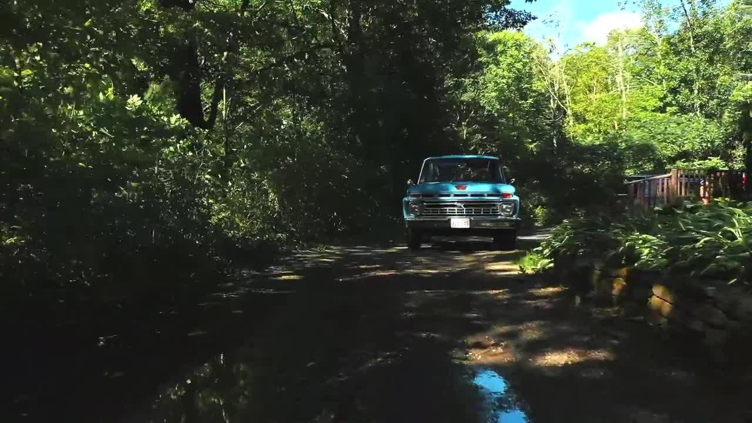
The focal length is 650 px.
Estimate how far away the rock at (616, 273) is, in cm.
699.6
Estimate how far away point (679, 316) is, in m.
5.625
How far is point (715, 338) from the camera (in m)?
5.070
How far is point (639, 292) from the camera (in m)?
6.465
